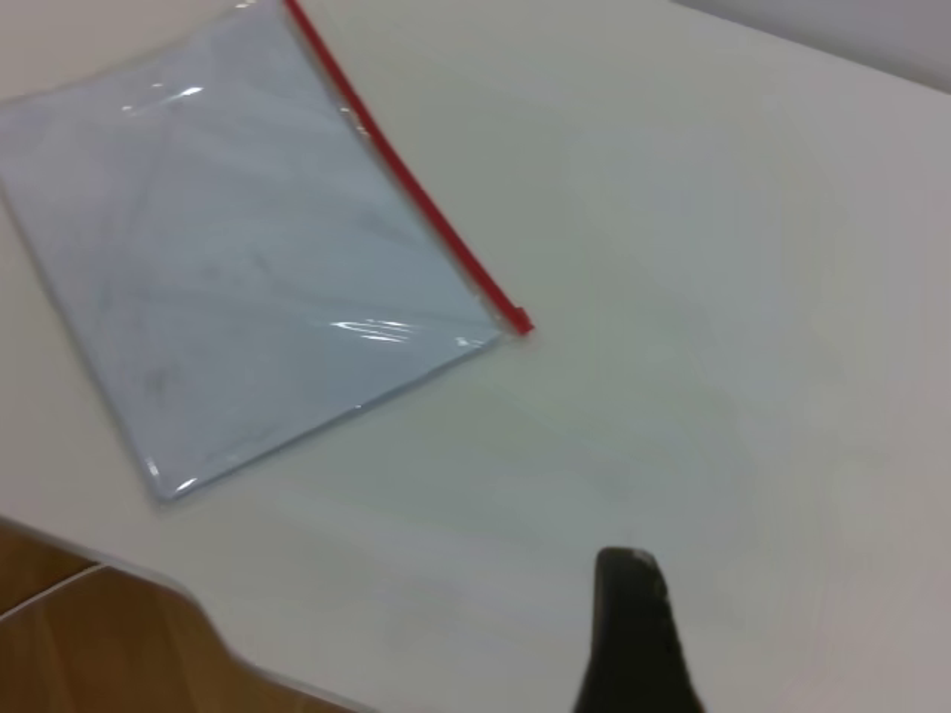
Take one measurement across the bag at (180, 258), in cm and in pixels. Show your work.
True size ≈ 23.0 cm
Edge pixels: (62, 314), (395, 157)
Apparent size = √((395 − 62)² + (314 − 157)²) = 368 px
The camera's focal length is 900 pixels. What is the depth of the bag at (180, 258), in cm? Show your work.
Depth = focal length × true size / apparent size = 900 × 23.0 / 368 = 56.2 cm
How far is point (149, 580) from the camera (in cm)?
45.1
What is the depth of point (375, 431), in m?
0.505
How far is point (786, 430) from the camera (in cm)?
53.9
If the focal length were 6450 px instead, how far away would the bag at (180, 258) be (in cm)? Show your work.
Depth = focal length × true size / apparent size = 6450 × 23.0 / 368 = 403.1 cm
